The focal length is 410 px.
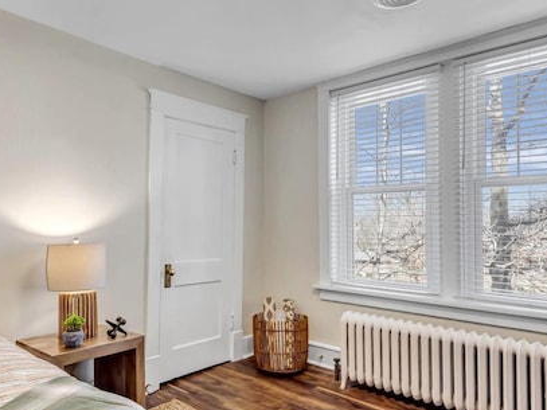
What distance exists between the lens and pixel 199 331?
336cm

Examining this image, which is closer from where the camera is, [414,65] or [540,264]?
[540,264]

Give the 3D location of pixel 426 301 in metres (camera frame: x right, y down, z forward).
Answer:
(1.06, 0.68, 2.91)

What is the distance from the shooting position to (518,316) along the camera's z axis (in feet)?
8.47

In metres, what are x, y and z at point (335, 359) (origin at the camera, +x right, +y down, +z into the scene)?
(0.49, 1.24, 3.28)

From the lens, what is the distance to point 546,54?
262cm

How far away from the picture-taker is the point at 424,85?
10.1 ft

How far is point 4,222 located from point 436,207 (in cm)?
278

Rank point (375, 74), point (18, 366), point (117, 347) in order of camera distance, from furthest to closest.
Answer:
point (375, 74)
point (117, 347)
point (18, 366)

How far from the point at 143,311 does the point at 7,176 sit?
129 cm

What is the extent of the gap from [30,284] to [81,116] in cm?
112

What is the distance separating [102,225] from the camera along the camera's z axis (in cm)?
273

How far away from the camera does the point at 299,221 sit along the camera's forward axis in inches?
147

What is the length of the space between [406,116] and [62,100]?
2419 mm

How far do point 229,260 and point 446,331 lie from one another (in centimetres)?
181

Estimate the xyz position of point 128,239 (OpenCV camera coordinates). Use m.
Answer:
(-1.05, 0.25, 2.87)

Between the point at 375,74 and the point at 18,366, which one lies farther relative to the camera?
the point at 375,74

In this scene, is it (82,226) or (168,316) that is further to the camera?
(168,316)

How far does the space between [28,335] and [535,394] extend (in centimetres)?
290

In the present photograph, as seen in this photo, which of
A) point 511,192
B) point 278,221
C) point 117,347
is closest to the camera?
point 117,347

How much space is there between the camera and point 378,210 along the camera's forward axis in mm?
3306

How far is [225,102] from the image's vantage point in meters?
3.65

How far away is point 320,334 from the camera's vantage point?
3.52 metres
